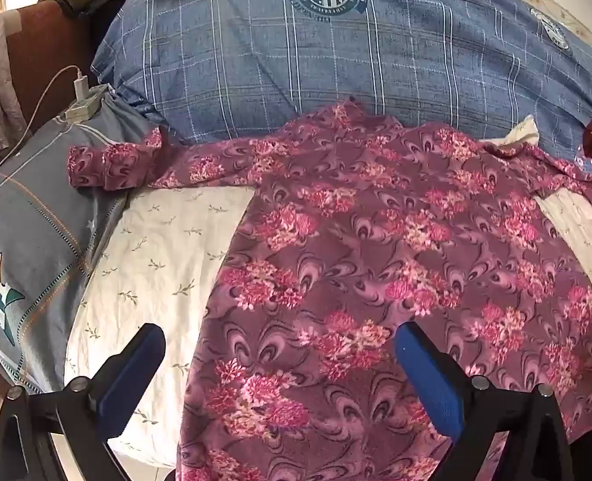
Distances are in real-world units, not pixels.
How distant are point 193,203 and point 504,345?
1.262 ft

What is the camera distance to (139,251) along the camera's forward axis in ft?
0.960

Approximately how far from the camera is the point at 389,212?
0.945 feet

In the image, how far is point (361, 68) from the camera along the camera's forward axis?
0.418 meters

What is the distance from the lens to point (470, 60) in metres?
0.368

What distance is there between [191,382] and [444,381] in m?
0.174

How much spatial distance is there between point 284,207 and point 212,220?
0.285 ft

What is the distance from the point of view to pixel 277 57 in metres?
0.422

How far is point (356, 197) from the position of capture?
30.7cm

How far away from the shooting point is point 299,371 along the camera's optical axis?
0.180 m

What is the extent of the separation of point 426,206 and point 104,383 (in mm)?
323

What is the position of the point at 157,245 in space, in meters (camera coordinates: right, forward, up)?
(-0.165, 0.295, -0.005)

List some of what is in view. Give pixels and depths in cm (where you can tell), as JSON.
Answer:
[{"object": "white bed sheet", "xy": [151, 265], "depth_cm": 27.4}, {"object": "blue pillow", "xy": [28, 230]}, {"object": "blue checked duvet", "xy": [337, 58], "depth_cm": 41.4}]

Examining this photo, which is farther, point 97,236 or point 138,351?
point 97,236

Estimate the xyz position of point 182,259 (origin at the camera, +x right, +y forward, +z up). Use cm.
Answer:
(-12.2, 27.4, -2.0)

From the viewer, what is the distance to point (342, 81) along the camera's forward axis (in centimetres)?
43.4

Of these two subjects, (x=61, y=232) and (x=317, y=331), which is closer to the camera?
(x=317, y=331)
